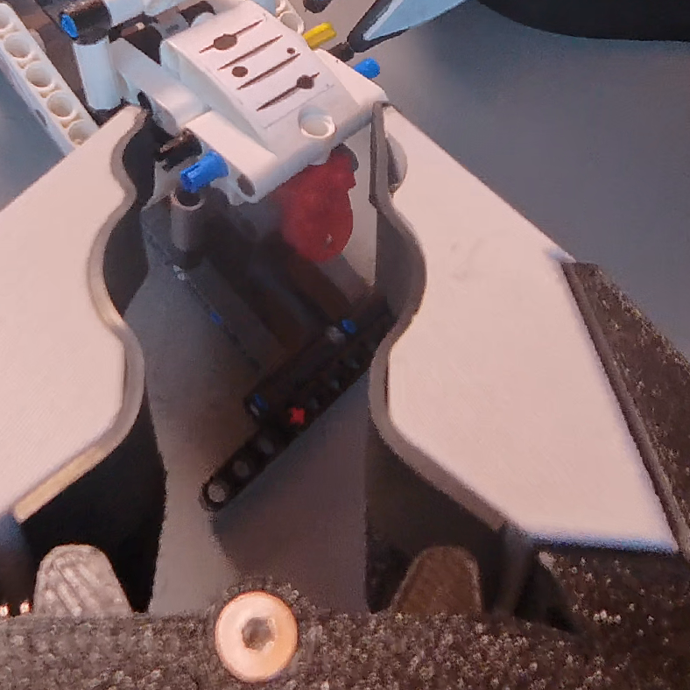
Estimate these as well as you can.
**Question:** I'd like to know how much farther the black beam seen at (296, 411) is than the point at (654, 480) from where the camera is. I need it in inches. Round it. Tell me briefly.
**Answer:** Depth difference is 4 in.

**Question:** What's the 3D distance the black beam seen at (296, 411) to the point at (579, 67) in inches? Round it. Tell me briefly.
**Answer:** Looks like 8 in.

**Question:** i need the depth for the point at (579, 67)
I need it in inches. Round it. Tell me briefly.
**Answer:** It's 11 in away.

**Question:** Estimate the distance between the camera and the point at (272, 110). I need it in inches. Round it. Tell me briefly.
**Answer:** It's about 5 in away.

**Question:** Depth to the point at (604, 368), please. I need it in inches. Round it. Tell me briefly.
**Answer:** Depth: 3 in.

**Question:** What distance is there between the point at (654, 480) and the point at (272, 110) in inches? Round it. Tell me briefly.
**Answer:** It comes to 4 in.

